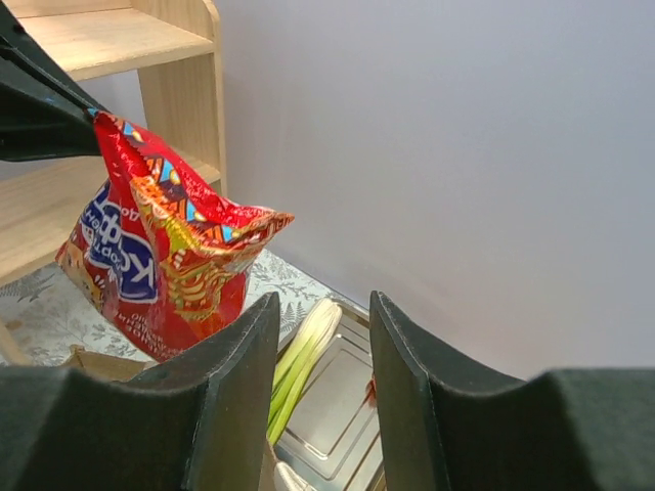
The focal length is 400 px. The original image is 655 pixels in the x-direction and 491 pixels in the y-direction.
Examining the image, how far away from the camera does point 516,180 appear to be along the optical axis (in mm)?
537

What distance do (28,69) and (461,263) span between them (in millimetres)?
586

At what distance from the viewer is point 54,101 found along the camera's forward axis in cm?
23.5

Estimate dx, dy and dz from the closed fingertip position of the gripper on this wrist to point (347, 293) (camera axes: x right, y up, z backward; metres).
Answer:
(0.042, -0.070, -0.682)

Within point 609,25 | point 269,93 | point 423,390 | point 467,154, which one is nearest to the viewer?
point 423,390

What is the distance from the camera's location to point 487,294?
2.134 ft

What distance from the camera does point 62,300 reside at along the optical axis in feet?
2.354

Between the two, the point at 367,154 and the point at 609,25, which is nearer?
the point at 609,25

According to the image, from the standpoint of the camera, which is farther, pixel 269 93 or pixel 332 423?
pixel 269 93

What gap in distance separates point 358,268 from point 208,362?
705 mm

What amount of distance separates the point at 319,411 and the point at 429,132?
45.3cm

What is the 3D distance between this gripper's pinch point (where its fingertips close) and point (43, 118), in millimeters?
215

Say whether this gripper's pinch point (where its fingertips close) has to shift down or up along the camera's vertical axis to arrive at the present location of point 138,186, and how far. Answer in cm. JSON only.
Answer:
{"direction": "up", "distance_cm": 5.4}

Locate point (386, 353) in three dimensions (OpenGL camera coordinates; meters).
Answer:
(0.015, -0.027, -0.105)

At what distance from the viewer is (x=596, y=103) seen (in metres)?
0.450

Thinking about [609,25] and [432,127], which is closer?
[609,25]

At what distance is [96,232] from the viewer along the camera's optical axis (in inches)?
10.15

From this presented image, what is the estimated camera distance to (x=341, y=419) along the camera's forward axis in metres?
0.624

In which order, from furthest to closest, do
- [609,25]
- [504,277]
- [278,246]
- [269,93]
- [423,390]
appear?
[278,246] → [269,93] → [504,277] → [609,25] → [423,390]

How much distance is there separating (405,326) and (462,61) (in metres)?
0.494

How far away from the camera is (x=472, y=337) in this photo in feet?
2.332

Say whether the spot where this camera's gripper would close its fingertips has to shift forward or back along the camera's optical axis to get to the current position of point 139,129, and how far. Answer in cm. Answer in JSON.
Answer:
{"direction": "forward", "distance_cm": 9.0}

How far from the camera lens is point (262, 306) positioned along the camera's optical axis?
0.127 metres

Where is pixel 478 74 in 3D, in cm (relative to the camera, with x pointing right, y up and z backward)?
(18.8, 22.0, -49.9)

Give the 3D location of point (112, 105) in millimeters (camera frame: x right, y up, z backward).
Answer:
(-438, 292, -808)

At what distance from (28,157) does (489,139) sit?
1.637 ft

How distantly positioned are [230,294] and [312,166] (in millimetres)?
504
